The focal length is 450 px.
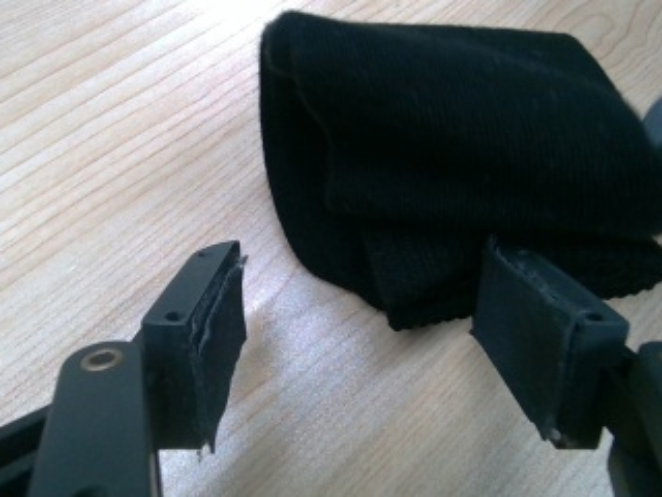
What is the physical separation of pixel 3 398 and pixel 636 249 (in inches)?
6.05

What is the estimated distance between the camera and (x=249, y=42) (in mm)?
164

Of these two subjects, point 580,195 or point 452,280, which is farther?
point 452,280

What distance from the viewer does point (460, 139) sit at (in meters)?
0.073

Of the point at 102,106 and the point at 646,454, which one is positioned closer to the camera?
the point at 646,454

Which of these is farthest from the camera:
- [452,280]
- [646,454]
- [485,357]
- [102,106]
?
[102,106]

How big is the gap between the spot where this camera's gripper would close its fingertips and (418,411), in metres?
0.038

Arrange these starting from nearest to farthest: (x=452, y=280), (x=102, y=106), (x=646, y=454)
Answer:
(x=646, y=454), (x=452, y=280), (x=102, y=106)

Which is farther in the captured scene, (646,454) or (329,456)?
(329,456)

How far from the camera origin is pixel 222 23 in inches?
6.58

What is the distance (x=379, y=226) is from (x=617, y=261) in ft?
0.171

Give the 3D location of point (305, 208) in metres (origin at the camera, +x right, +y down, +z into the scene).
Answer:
(-0.006, -0.010, 0.108)

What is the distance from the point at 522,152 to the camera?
0.072m

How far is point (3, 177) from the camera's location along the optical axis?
136 millimetres

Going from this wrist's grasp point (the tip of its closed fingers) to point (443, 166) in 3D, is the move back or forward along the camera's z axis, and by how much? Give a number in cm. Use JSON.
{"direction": "back", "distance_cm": 3.5}

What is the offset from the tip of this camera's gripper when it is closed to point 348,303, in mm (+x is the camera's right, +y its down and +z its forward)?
(-1, 9, 11)

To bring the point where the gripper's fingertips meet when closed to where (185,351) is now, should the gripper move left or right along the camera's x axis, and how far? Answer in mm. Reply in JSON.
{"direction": "left", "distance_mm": 26}

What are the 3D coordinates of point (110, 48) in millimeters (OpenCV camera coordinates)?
(-81, -74, 160)

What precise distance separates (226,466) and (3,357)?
6.6 centimetres

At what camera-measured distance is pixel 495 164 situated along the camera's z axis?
0.075 m

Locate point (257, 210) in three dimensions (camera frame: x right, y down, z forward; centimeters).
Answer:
(-2.2, -1.2, 13.5)

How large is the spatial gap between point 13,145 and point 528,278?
15.6 cm

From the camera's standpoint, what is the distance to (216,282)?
7.9 centimetres

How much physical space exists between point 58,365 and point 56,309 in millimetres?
16

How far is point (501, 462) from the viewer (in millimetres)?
109

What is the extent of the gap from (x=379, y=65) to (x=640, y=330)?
0.107m

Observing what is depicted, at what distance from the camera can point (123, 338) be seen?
0.117 m
